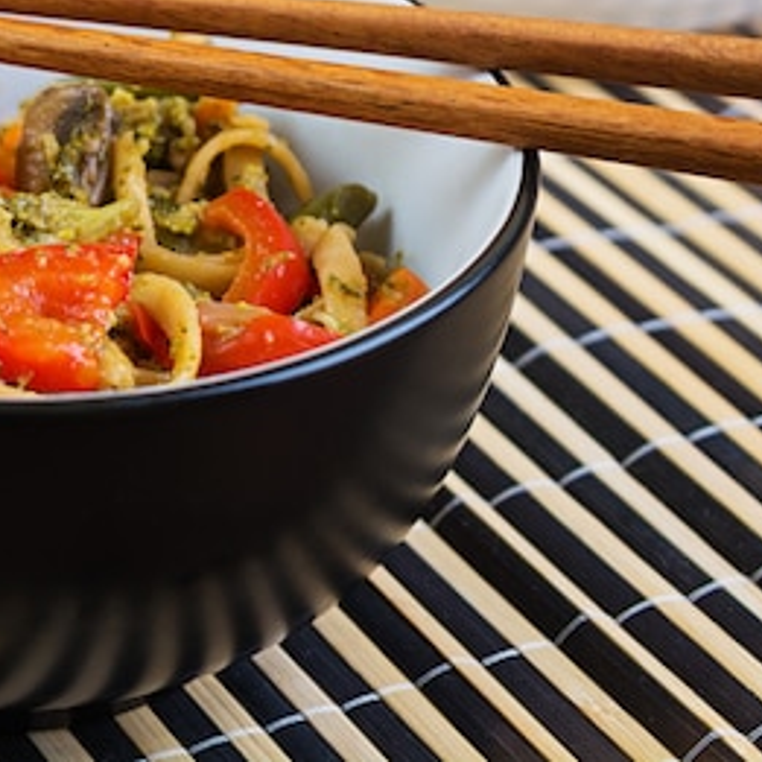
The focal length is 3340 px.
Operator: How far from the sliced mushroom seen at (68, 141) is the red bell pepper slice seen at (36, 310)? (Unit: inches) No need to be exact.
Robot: 2 inches
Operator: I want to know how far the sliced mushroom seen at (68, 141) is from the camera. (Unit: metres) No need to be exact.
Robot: 0.48 metres
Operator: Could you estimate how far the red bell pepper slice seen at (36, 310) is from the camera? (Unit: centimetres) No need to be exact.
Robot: 43 centimetres
